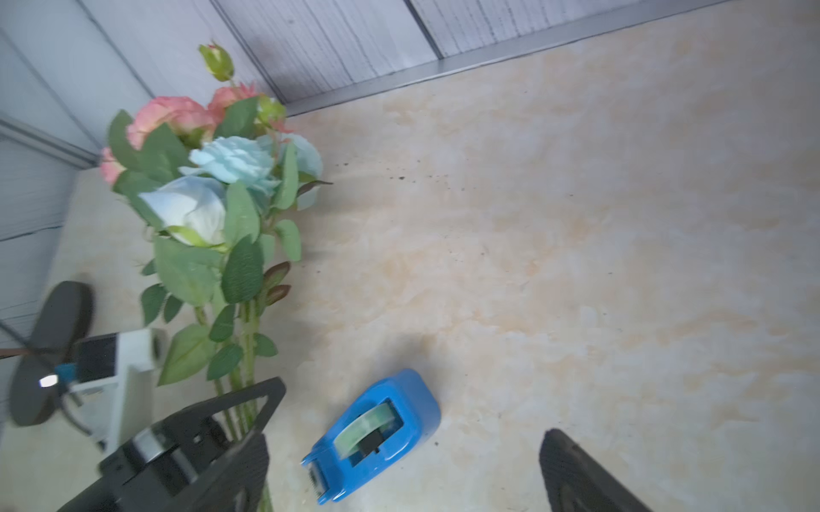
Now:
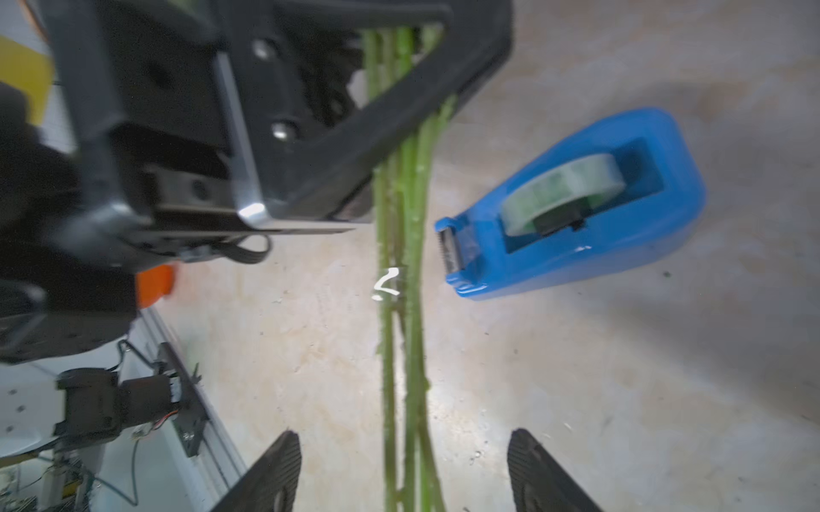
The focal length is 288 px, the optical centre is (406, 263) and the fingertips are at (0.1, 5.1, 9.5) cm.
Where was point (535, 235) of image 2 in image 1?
[362, 453]
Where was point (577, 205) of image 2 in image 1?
[376, 432]
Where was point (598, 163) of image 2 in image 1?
[376, 412]
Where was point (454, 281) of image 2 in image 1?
[322, 500]
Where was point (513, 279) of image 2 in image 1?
[360, 484]
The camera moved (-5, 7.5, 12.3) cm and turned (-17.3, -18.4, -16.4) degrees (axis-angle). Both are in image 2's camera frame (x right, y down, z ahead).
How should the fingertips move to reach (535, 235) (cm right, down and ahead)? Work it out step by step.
Same point in image 1: (362, 453)
Lens distortion: small
Without the rotation = (362, 453) rotated by (17.3, 18.4, 16.4) degrees = (421, 340)
Shift in x = 421 − 535 = -114 px
Pixels from centre = 421 − 406 = 15 px
Depth = (focal length × move right − pixels from centre × move ahead) / shift = (288 × (-5) − 15 × 12.3) / (-114) = (-1440 − 184.5) / (-114) = -1624.5 / (-114) = 14.2 cm
Right of the camera = (x − centre x) × depth / focal length = (535 − 406) × 14.2 / 288 = 6.4 cm
Down from the camera = (y − centre y) × depth / focal length = (235 − 263) × 14.2 / 288 = -1.4 cm
From the fingertips = (right, down, depth) − fingertips = (6.4, -1.4, 14.2) − (0.1, 5.1, 9.5) = (6.3, -6.5, 4.7) cm
Would the fingertips close on that exact spot? no
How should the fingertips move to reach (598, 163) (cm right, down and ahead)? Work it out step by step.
Same point in image 1: (376, 412)
Lens distortion: small
Without the rotation = (376, 412) rotated by (17.3, 18.4, 16.4) degrees = (442, 314)
Shift in x = 442 − 598 = -156 px
Pixels from centre = 442 − 406 = 36 px
Depth = (focal length × move right − pixels from centre × move ahead) / shift = (288 × (-5) − 36 × 12.3) / (-156) = (-1440 − 442.8) / (-156) = -1882.8 / (-156) = 12.1 cm
Right of the camera ≈ 8.1 cm
Down from the camera ≈ -4.0 cm
From the fingertips = (right, down, depth) − fingertips = (8.1, -4.0, 12.1) − (0.1, 5.1, 9.5) = (8.0, -9.1, 2.6) cm
Would the fingertips close on that exact spot? no
